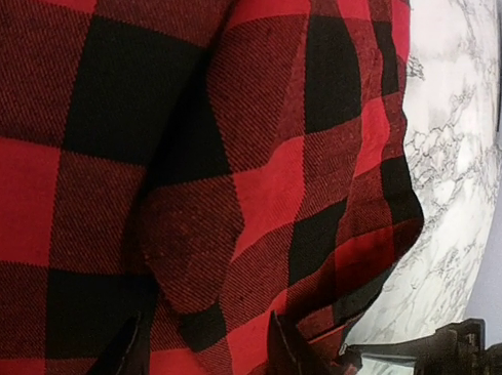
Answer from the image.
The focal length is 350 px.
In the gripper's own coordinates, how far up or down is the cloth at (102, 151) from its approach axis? up by 5.0 cm
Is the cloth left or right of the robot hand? left
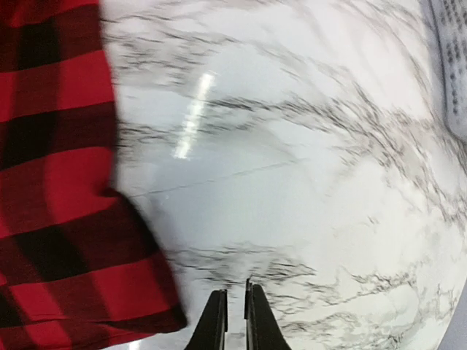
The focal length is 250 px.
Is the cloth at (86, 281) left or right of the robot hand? left
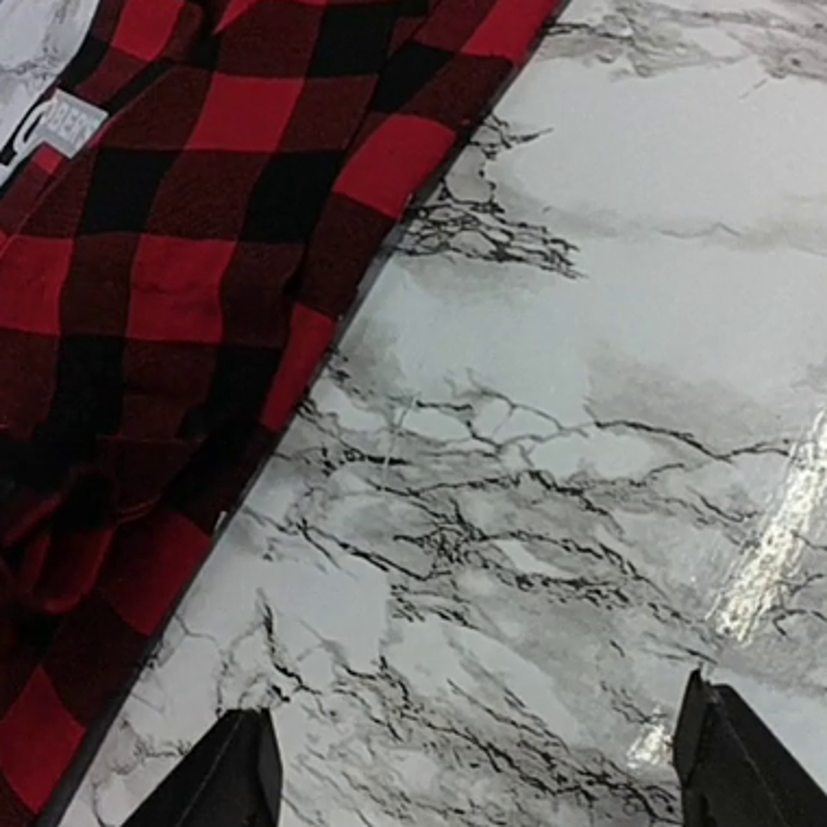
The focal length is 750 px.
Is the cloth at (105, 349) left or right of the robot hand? left
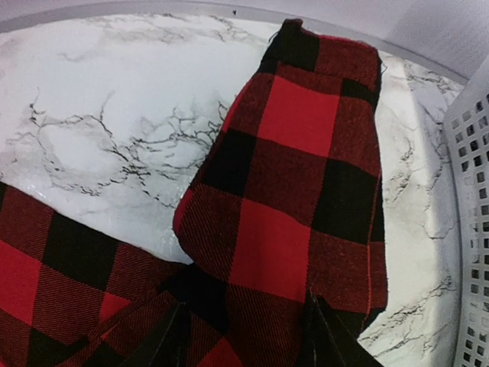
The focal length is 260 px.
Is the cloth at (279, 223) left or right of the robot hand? right
